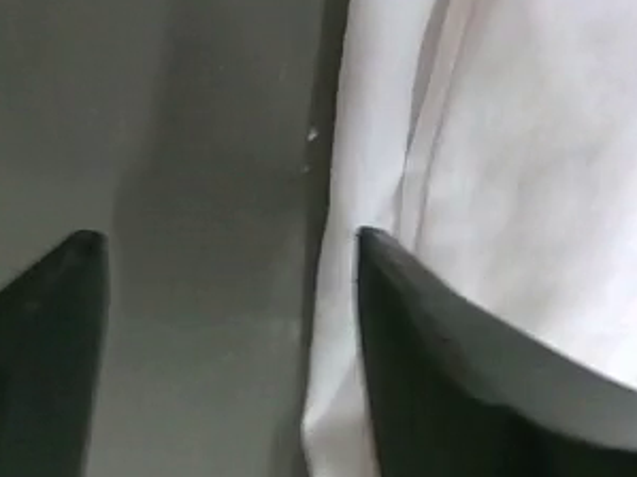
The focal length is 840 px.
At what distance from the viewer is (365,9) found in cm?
15.7

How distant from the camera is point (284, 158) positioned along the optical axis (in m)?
0.167

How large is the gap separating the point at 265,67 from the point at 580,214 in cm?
6.8

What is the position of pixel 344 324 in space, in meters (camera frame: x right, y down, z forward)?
(0.005, 0.017, 0.177)

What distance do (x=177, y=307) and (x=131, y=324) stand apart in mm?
10

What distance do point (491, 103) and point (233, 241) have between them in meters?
0.057

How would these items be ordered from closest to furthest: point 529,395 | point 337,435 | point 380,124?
point 529,395 < point 380,124 < point 337,435

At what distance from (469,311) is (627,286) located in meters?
0.082

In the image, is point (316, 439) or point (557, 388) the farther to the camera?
point (316, 439)

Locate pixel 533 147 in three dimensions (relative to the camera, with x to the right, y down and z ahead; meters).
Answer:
(0.041, -0.018, 0.164)

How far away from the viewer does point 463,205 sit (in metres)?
0.165

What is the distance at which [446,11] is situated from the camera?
15.4 centimetres

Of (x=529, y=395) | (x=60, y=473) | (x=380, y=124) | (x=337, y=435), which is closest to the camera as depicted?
(x=529, y=395)

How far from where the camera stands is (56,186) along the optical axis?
15.8 centimetres

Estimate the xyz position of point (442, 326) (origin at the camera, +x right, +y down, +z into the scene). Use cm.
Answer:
(1.4, 1.0, 10.1)

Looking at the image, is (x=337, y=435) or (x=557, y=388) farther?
(x=337, y=435)

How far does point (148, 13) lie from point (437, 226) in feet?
0.227

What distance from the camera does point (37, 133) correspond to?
0.153 metres

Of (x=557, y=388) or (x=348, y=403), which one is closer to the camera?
(x=557, y=388)

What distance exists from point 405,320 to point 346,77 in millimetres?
66

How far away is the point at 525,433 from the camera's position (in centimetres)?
6.9

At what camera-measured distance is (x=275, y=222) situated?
172 mm

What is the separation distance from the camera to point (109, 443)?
181 mm
